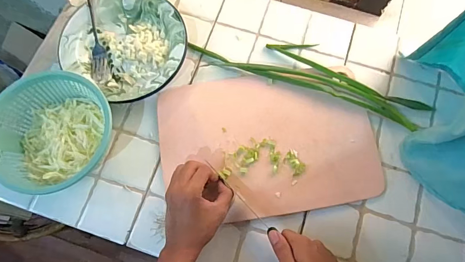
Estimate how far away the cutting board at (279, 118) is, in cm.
54.8
